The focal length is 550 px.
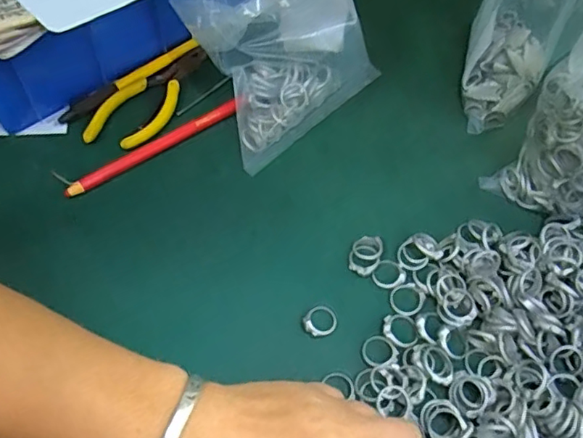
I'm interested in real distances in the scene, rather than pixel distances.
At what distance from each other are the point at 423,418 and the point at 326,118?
0.754 ft

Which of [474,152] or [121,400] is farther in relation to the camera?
[474,152]

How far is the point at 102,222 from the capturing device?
37.8cm

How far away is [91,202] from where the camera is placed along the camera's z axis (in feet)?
1.255

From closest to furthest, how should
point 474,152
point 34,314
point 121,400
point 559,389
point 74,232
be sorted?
point 121,400
point 34,314
point 559,389
point 74,232
point 474,152

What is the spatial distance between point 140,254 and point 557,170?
27.9cm

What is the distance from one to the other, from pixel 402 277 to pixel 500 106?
0.169 meters

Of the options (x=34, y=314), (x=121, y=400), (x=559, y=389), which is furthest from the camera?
(x=559, y=389)

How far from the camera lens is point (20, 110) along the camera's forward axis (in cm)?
40.5

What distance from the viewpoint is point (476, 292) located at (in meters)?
0.350

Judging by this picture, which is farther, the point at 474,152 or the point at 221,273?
the point at 474,152

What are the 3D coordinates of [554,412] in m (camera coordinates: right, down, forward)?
(0.149, 0.109, 0.313)

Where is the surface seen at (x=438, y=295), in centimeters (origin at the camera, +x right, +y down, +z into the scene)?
(9.3, 4.8, 35.1)

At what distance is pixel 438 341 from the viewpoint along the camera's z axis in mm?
338

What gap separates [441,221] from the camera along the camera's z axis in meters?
0.386

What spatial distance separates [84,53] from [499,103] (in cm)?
31.6

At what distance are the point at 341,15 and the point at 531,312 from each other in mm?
230

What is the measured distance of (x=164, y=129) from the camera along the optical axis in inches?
16.18

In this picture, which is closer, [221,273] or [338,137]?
[221,273]

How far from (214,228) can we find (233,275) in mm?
37

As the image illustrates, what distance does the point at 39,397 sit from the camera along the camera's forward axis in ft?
0.754

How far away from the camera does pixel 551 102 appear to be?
1.165ft

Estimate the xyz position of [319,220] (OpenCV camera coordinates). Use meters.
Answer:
(0.020, 0.001, 0.388)
